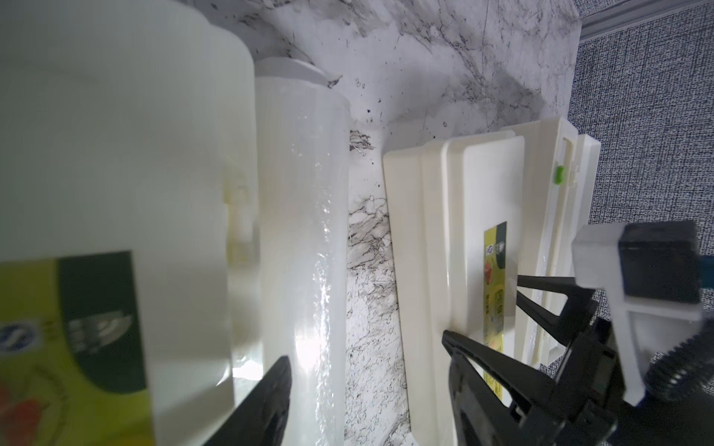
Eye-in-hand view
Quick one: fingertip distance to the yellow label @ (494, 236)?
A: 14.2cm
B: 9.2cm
A
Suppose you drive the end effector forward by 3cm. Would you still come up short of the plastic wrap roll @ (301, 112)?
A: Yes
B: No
A
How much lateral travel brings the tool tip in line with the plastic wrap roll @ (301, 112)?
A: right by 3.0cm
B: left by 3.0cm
B
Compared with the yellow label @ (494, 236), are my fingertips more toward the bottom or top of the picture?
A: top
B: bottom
B
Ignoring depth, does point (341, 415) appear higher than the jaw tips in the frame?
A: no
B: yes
A
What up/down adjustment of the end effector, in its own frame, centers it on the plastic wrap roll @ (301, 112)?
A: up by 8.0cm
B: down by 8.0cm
A
